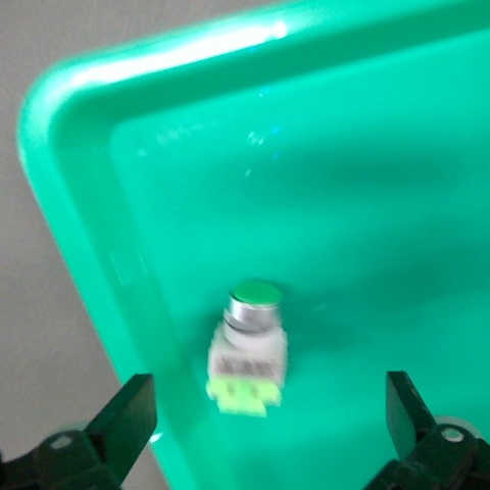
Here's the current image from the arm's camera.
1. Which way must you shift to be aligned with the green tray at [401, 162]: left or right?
Right, no doubt.
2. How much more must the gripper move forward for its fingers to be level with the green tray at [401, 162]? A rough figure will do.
0.04 m more.
